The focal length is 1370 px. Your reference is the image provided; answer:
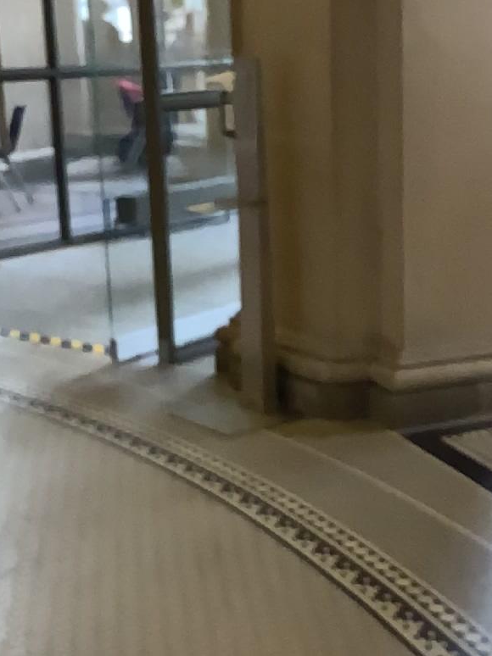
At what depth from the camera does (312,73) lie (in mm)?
4999

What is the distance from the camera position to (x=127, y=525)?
166 inches

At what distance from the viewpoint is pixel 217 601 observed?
363 cm

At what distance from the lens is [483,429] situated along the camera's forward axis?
490cm

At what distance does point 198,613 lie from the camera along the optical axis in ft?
11.7
